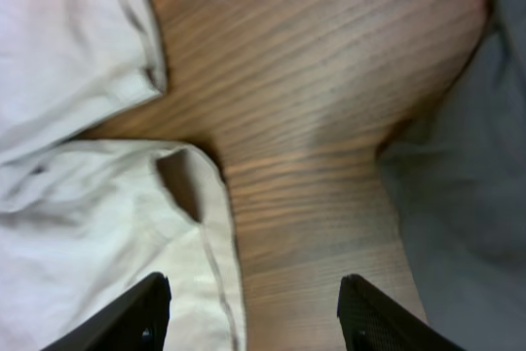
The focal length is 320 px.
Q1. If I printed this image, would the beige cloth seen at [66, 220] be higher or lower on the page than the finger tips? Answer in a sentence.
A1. In the image, the beige cloth seen at [66, 220] appears higher than the finger tips.

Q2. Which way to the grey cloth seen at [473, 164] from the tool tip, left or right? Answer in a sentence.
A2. Aligning the TCP with the grey cloth seen at [473, 164] requires a shift to the right.

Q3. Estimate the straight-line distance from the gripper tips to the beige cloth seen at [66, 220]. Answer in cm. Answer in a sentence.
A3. The beige cloth seen at [66, 220] sits 28.2cm from the gripper's fingertips.

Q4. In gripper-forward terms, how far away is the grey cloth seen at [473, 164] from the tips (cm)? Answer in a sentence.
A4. The along-axis distance from the fingertips to the grey cloth seen at [473, 164] works out to 8.0cm.

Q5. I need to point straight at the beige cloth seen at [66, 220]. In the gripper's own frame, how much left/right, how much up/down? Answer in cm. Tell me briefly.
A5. The gripper should go 18.5cm to the left and 9.9cm down.

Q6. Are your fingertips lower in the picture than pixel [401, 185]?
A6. Yes.

